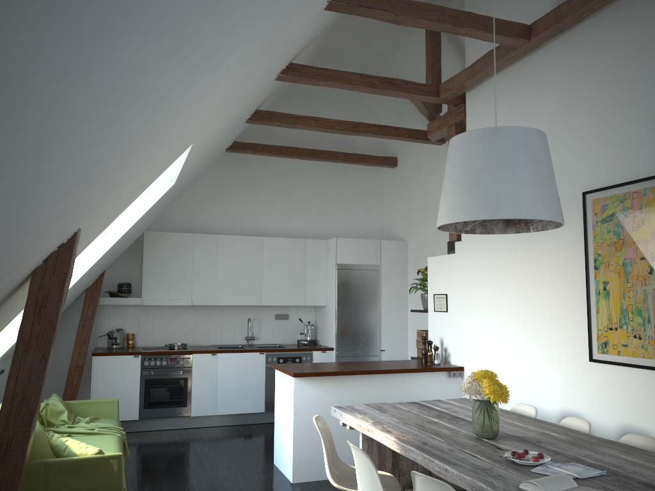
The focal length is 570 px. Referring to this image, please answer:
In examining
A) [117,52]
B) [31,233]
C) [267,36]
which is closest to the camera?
[117,52]

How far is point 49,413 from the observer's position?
15.2ft

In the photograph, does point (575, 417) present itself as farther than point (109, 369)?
No

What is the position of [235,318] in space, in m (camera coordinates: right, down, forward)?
(-1.26, 0.99, 7.73)

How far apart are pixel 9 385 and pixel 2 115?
75.4 inches

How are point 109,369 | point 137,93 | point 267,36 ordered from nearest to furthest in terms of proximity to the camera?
point 137,93 < point 267,36 < point 109,369

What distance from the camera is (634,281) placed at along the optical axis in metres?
3.58

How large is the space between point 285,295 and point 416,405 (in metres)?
3.67

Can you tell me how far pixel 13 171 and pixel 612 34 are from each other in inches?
153

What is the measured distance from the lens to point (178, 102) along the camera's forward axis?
2.28 m

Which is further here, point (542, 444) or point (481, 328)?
point (481, 328)

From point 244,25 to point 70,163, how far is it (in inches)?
35.1

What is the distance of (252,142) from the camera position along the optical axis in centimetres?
804

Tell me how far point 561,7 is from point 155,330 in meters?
5.85

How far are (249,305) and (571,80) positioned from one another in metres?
4.68

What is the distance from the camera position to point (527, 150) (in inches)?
117

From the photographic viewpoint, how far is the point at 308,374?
4834mm

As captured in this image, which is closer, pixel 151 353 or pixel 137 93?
pixel 137 93

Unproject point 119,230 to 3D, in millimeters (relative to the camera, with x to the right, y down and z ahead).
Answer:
(-1834, -132, 4996)

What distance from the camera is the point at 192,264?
7172 millimetres

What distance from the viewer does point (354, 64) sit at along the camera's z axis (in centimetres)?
781

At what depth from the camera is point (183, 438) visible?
6243 mm

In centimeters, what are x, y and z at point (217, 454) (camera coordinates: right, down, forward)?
(-109, 207, 561)
